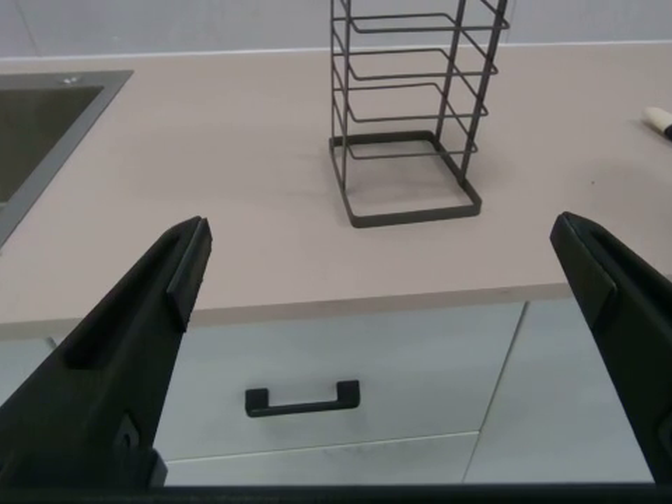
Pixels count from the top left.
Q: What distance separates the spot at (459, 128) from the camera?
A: 0.544 m
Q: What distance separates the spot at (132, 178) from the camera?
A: 0.462 m
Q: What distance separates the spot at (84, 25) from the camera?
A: 0.744 m
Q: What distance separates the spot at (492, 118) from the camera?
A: 0.566 m
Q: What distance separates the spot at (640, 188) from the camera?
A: 0.435 m
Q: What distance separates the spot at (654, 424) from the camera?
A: 0.084 m
